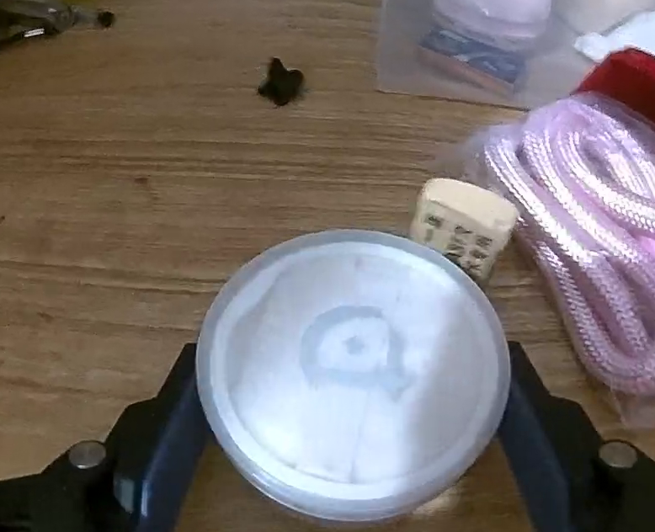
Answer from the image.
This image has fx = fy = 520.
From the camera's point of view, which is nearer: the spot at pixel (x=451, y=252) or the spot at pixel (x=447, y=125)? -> The spot at pixel (x=451, y=252).
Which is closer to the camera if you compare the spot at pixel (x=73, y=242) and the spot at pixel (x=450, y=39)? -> The spot at pixel (x=73, y=242).
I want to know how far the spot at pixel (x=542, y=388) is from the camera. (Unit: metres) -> 0.094 meters.
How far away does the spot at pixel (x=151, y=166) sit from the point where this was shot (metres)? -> 0.174 meters.
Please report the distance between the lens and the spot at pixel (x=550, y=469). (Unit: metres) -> 0.074 meters.
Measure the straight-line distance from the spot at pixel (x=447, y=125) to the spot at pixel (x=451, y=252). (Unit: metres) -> 0.092 meters.
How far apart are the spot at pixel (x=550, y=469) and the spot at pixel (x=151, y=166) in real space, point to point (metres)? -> 0.156 meters.
